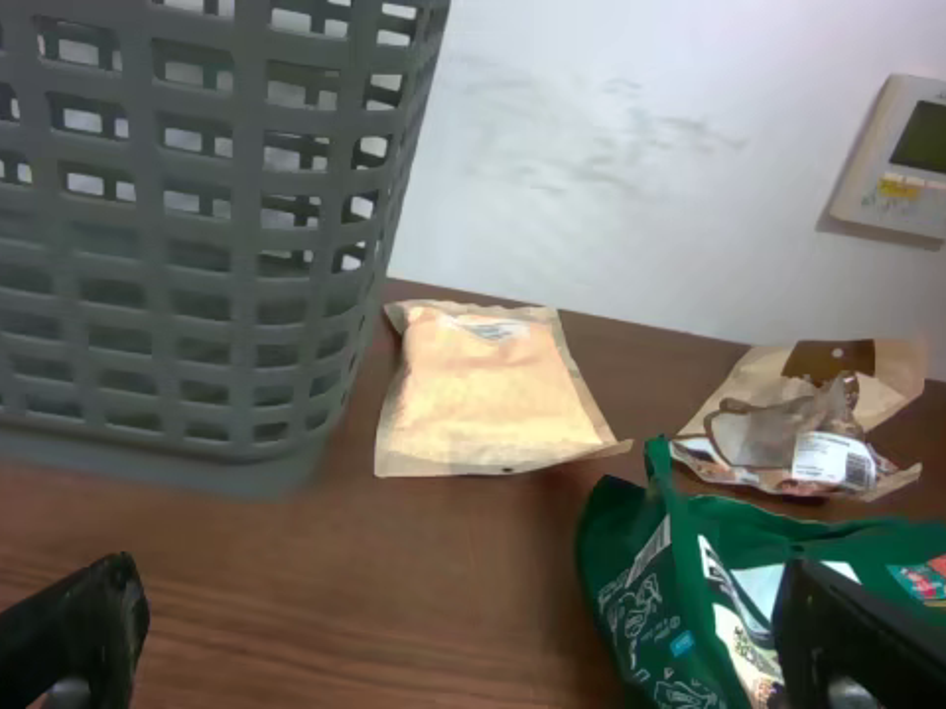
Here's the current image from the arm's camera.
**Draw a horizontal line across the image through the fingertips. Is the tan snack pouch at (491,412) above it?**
Yes.

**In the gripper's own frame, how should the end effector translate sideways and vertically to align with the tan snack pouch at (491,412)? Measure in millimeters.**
Move the gripper 18 millimeters to the right and 141 millimeters down.

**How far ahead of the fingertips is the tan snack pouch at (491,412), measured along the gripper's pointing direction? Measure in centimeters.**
Approx. 29.8 centimeters.

